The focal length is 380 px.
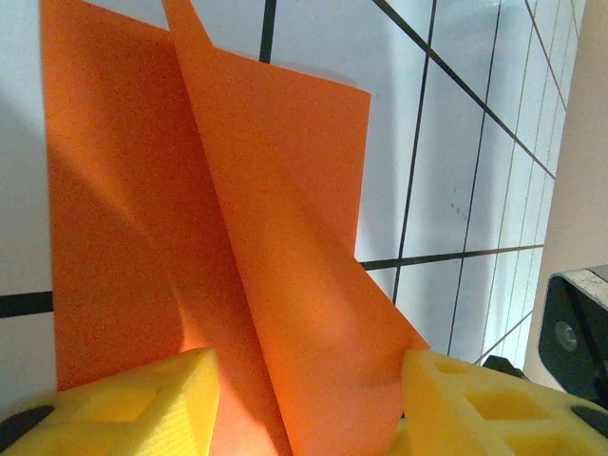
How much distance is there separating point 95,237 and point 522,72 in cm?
35.6

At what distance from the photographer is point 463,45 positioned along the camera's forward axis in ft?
0.674

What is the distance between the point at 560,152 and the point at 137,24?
67.7 cm

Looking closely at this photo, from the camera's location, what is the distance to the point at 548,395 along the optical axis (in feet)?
0.223

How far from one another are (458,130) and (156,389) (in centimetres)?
20.8

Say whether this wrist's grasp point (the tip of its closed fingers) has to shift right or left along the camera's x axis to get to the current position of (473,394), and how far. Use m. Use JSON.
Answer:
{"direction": "right", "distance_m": 0.031}

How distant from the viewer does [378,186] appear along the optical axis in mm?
156

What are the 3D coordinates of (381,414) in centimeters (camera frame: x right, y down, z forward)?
(2.2, 5.1, 10.4)

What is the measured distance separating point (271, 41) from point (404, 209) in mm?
103

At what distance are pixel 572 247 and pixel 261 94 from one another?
645 mm

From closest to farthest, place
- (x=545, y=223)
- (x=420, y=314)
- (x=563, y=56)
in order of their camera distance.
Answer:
(x=420, y=314) < (x=563, y=56) < (x=545, y=223)

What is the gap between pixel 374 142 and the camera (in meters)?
0.148

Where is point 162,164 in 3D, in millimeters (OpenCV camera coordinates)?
(-31, -14, 82)

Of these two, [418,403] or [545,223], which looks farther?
[545,223]

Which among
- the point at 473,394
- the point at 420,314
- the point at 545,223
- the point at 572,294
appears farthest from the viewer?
the point at 545,223

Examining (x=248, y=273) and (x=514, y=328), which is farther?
(x=514, y=328)

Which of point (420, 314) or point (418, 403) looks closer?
point (418, 403)

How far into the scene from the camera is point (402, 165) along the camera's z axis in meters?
0.169

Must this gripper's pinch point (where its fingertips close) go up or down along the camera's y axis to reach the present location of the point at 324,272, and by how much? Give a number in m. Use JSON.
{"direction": "up", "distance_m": 0.025}

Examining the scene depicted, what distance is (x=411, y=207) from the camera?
0.183 m

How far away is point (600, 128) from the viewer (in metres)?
0.558

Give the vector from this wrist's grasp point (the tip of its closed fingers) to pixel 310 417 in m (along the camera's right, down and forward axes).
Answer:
(0.001, 0.019, 0.013)

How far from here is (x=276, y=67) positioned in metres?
0.099

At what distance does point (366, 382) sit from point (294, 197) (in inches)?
2.08

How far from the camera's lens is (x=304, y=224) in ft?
0.263

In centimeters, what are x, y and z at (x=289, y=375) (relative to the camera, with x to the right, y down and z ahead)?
(-0.4, 3.9, 10.1)

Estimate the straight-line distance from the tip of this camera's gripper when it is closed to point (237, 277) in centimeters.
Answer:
3.0
